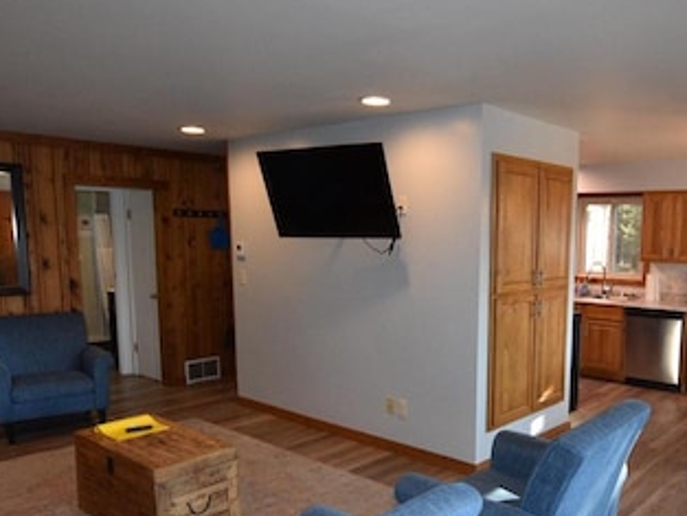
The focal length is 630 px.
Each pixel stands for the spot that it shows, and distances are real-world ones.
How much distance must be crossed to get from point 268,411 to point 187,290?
1905mm

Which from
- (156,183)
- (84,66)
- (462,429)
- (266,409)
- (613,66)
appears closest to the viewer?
(613,66)

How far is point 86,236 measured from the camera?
8.62m

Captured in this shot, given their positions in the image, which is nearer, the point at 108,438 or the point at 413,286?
the point at 108,438

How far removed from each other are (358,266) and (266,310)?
1.28 meters

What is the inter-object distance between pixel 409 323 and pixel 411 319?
1.6 inches

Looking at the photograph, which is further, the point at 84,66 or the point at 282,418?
the point at 282,418

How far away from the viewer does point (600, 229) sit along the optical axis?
717cm

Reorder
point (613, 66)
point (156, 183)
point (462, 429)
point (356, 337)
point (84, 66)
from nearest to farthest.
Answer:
point (613, 66) → point (84, 66) → point (462, 429) → point (356, 337) → point (156, 183)

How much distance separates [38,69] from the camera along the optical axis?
3489mm

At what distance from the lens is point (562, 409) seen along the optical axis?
189 inches

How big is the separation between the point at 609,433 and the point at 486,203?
6.99ft

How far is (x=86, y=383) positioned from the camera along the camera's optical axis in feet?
17.4

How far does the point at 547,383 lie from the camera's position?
4578mm

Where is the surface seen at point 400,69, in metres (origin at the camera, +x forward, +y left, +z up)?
(3.13, -0.30, 0.91)

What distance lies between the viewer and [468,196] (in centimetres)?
397

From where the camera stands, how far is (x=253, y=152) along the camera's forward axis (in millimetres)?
5604

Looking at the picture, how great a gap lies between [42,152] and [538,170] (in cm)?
429

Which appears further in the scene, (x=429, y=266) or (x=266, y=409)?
(x=266, y=409)

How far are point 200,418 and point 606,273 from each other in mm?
4762

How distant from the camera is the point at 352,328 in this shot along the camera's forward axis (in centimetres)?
483

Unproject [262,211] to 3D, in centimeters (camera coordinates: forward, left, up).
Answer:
(560, 65, 37)

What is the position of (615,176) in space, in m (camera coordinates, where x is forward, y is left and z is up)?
(6.82, -3.11, 0.93)
